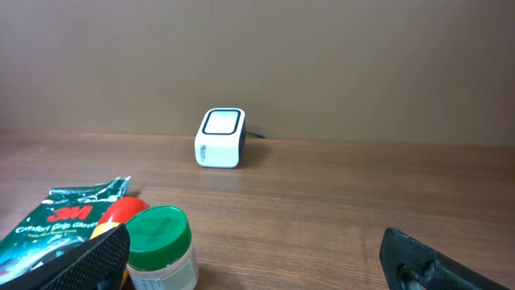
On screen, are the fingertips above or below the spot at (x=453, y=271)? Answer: In the 2D image, the fingertips are above the spot at (x=453, y=271).
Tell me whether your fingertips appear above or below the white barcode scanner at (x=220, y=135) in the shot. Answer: The fingertips appear below the white barcode scanner at (x=220, y=135) in the shot.
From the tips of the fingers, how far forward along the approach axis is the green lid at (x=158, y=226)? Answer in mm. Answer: The green lid at (x=158, y=226): 108 millimetres.
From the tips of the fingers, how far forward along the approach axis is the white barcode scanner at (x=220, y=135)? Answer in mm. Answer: The white barcode scanner at (x=220, y=135): 404 millimetres.
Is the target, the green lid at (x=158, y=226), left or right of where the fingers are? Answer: My answer: left.
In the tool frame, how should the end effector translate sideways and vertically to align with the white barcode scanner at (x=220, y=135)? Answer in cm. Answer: Shift 7.0 centimetres to the left and 12.8 centimetres down.
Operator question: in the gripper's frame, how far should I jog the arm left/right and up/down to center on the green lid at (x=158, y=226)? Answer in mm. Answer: The sideways and vertical offset from the gripper's axis to the green lid at (x=158, y=226) is 87 millimetres to the left and 92 millimetres down.
